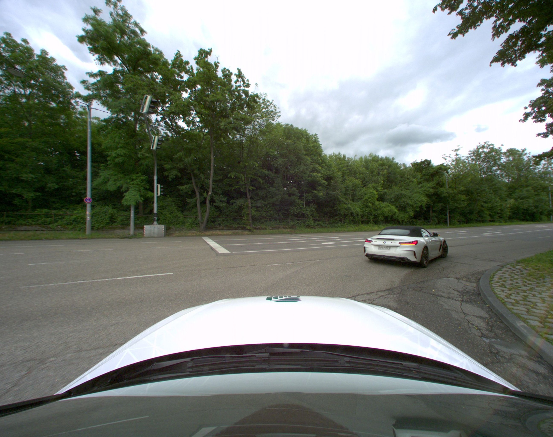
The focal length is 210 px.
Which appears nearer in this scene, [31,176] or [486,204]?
[31,176]

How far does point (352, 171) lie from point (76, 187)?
3397 centimetres

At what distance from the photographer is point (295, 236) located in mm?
19066

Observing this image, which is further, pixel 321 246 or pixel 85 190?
pixel 85 190

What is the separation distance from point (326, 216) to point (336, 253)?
1744 cm

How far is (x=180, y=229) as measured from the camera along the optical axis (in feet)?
61.9

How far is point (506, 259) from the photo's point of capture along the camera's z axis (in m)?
7.75

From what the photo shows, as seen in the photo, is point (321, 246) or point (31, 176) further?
point (31, 176)

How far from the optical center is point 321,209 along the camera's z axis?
26.8 metres

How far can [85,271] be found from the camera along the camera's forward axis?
19.8ft

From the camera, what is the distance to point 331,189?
27499 millimetres

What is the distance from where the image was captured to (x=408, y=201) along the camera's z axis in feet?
98.4

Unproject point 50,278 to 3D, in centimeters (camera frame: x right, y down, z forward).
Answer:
(-589, 154, 529)

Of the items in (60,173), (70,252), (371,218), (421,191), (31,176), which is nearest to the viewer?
(70,252)

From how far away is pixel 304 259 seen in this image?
26.1 ft

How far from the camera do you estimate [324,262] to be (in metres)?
7.47

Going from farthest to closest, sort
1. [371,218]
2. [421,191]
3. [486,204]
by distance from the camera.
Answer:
[486,204] → [421,191] → [371,218]

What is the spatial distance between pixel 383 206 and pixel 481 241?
15.6 m

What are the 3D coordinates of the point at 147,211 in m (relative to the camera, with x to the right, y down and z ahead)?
(-12.04, -0.54, 18.71)

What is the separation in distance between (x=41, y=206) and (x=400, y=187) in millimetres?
41169

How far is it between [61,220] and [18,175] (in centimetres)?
376

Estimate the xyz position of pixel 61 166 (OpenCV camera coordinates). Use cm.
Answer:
(-1904, -434, 1797)

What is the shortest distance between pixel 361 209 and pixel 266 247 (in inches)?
820
